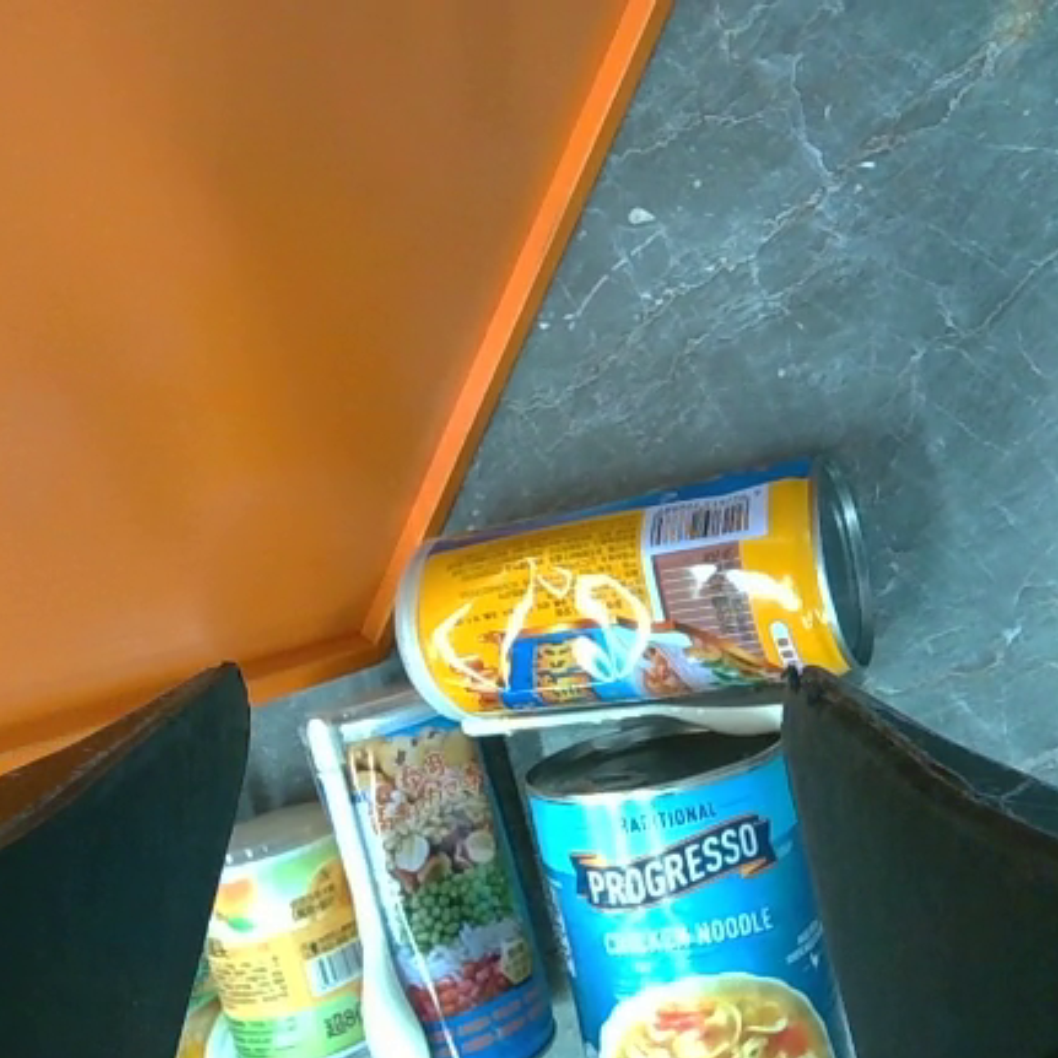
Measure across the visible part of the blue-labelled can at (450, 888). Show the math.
Physical size: about 5.2 cm
Edges: (380, 908), (515, 870)
Size in pixels = sqrt((515 - 380)^2 + (908 - 870)^2) = 140 px
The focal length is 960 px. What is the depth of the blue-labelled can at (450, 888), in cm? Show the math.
Distance = focal length * physical size / size in pixels = 960 * 5.2 / 140 = 35.7 cm
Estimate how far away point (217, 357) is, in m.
0.245
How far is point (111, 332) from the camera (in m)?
0.216
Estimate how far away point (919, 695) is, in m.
0.306
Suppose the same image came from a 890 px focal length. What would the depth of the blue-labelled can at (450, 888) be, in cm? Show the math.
Distance = focal length * physical size / size in pixels = 890 * 5.2 / 140 = 33.1 cm
